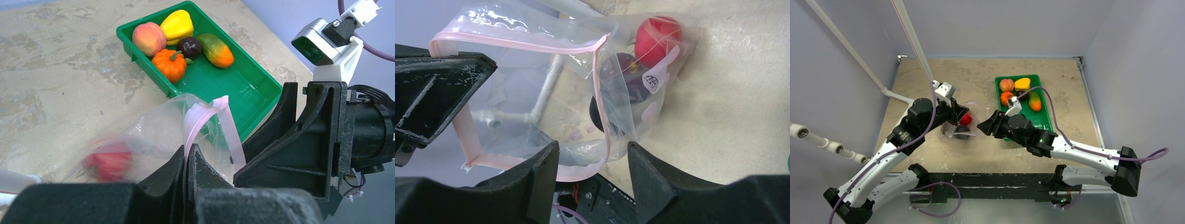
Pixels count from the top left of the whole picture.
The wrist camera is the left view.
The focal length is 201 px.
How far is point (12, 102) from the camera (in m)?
0.371
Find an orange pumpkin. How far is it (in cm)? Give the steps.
Position in the image: (172, 65)
Opposite edges: (159, 51), (183, 75)
Span in pixels = √((183 − 159)² + (75 − 51)²) = 34 px
Real span ≈ 7.7 cm
Distance = focal length × real span / span in pixels = 201 × 7.7 / 34 = 45.5 cm
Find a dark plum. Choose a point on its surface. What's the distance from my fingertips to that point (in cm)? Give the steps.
Where the fingertips would meet: pixel (189, 146), depth ≈ 14.8 cm
Dark plum: pixel (188, 46), depth ≈ 48.9 cm
Forward = object depth − fingertip depth = 48.9 − 14.8 = 34.1 cm
Right of the fingertips ≈ -2.1 cm
Down from the fingertips ≈ -18.7 cm
Total distance = √(forward² + right² + down²) = √(34.1² + (-2.1)² + (-18.7)²) = 38.9 cm
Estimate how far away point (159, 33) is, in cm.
46.0
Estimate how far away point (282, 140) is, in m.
0.174
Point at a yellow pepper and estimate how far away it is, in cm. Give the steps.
Position in the image: (177, 25)
Opposite edges: (171, 12), (181, 38)
Span in pixels = √((181 − 171)² + (38 − 12)²) = 28 px
Real span ≈ 6.9 cm
Distance = focal length × real span / span in pixels = 201 × 6.9 / 28 = 49.5 cm
